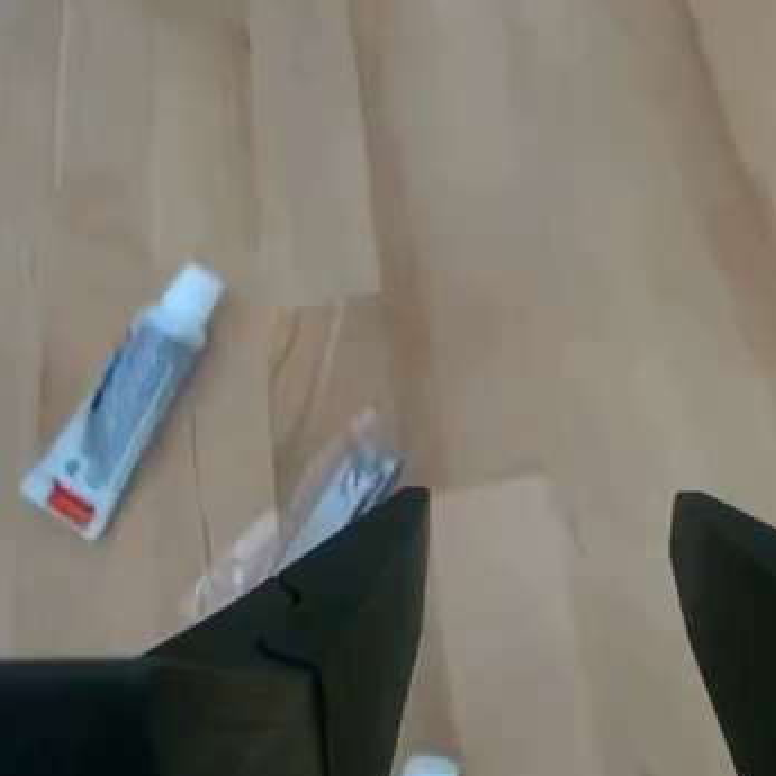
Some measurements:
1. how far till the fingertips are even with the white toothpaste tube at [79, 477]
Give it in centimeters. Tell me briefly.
Around 13.1 centimeters to go.
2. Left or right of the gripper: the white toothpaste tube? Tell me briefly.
Left, no doubt.
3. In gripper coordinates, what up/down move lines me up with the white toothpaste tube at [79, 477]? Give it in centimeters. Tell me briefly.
You'd move 6.1 centimeters down.
